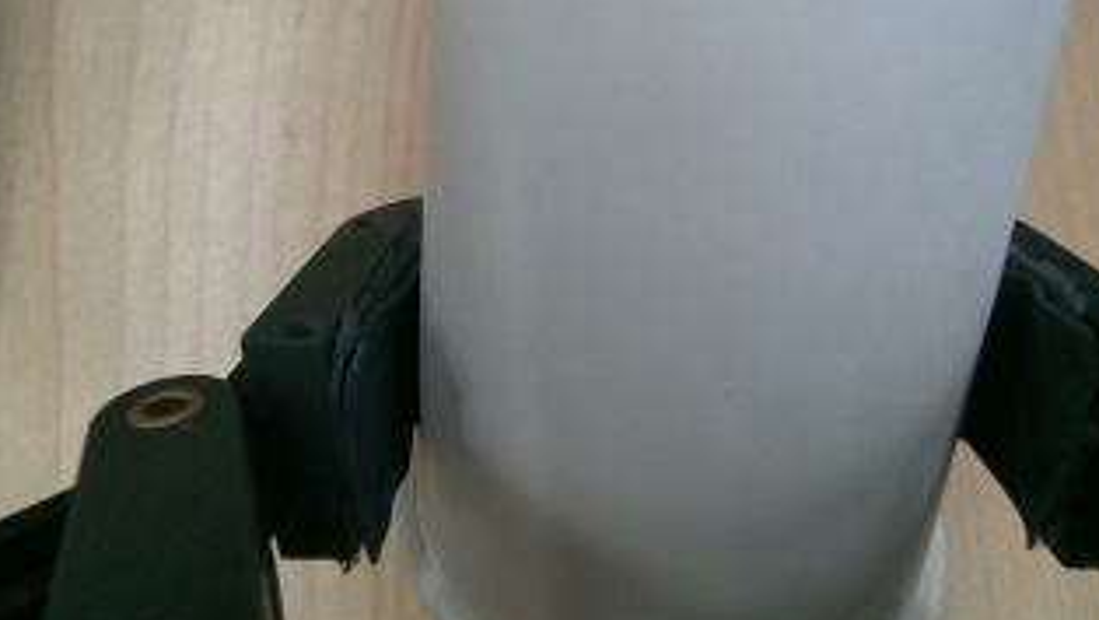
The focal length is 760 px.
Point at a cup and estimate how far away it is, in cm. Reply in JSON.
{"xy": [733, 173], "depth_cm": 5.8}
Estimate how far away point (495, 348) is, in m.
0.071
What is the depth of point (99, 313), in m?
0.139
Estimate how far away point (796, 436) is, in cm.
6.6
